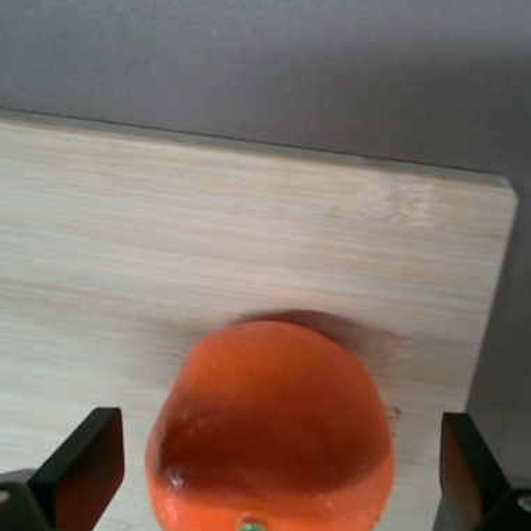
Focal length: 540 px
Distance from the claw tips to the orange is estimated at 0.03m.
